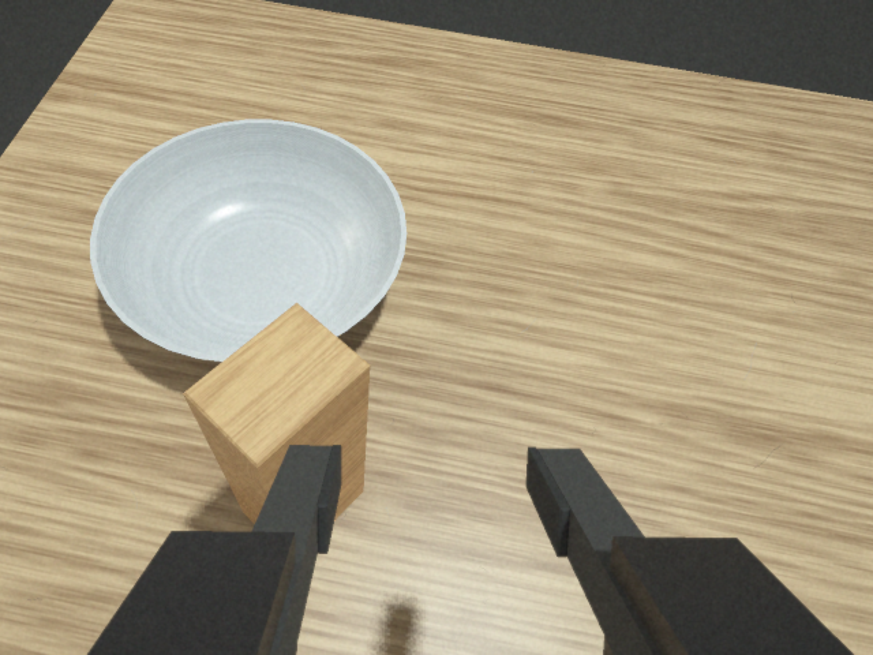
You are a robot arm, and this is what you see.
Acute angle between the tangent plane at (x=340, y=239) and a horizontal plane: 33°
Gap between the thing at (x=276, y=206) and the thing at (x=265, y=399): 31 mm
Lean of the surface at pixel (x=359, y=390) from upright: 0°
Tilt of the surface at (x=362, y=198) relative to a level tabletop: 52°
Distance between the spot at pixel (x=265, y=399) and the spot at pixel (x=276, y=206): 235 mm
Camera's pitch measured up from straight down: 32°
